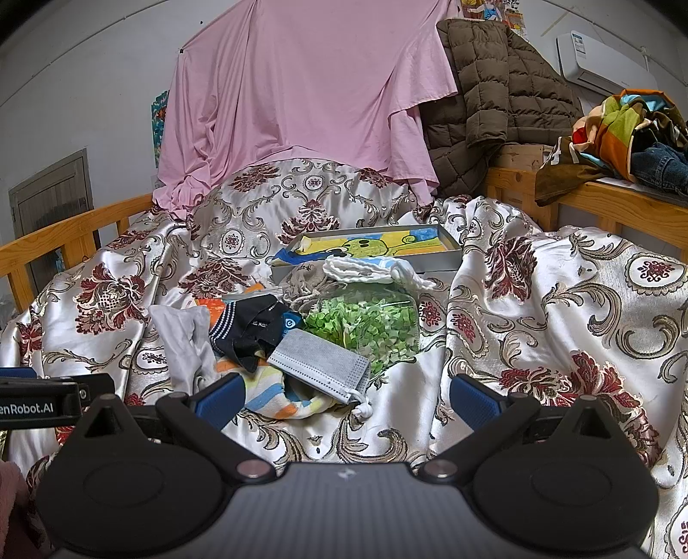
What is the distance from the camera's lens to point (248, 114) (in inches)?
43.69

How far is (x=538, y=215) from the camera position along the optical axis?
0.589 metres

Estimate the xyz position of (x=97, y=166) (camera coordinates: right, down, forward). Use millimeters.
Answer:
(-1303, -691, 1168)

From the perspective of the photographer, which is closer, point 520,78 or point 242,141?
point 520,78

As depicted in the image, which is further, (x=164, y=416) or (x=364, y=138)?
(x=364, y=138)

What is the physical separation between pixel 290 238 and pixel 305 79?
0.779 meters

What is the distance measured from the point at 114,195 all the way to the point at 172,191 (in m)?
0.692

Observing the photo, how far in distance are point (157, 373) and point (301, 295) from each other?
8.39 inches

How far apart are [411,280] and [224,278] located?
0.378 meters

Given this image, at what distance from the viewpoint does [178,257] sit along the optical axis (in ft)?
1.974

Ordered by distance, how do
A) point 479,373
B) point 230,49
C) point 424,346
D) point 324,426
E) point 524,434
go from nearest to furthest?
point 524,434 < point 324,426 < point 479,373 < point 424,346 < point 230,49

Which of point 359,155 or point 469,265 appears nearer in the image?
point 469,265

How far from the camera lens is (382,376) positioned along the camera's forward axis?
1.032 ft

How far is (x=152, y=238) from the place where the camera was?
56.3 cm

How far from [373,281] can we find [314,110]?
1.039m

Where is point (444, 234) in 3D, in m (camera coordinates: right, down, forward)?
(0.217, -0.146, 0.687)

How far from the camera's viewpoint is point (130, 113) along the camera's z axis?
108.5 centimetres

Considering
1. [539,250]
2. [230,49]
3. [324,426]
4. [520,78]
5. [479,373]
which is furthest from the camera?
[230,49]

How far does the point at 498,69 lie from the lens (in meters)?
0.639

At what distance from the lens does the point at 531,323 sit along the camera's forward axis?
363mm

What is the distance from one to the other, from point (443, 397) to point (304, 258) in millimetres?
501

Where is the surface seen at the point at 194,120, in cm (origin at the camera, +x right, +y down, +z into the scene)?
(-65.6, -76.3, 109.1)

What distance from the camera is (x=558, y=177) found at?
1.580 ft
